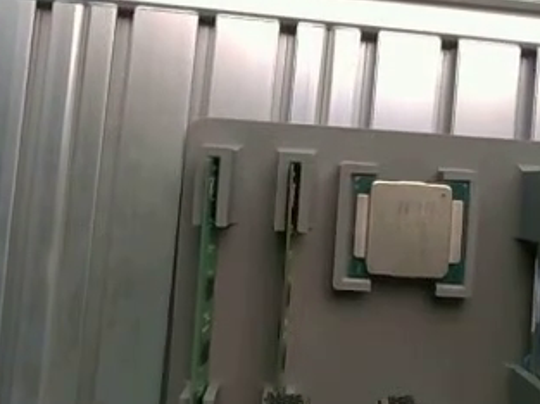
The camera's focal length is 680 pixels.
gripper aperture needed for the square silver processor chip at (409, 230) (centimetres)? Number only. Answer: 3.8
depth of the square silver processor chip at (409, 230)
I need it in centimetres. Number only. Answer: 30.9
